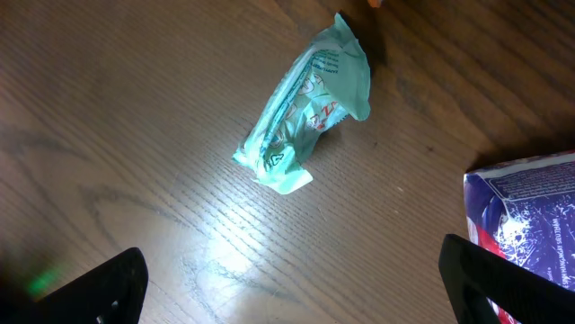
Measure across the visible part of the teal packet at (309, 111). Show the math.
Physical size ≈ 9.9 cm
Endpoints: (255, 174), (363, 51)
Size in pixels = √((363 - 255)² + (174 - 51)²) = 164 px
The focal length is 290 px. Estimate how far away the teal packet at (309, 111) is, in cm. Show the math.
Distance from the camera = focal length × physical size / size in pixels = 290 × 9.9 / 164 = 17.5 cm
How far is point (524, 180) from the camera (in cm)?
16.7
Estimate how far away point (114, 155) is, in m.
0.252
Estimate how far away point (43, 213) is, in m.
0.279
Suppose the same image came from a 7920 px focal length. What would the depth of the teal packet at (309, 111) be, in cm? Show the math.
Distance from the camera = focal length × physical size / size in pixels = 7920 × 9.9 / 164 = 478.1 cm
